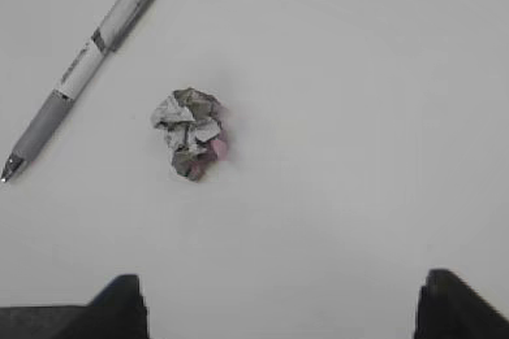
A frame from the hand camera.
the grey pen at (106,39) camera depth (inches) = 13.7
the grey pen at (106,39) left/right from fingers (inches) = left by 3.5
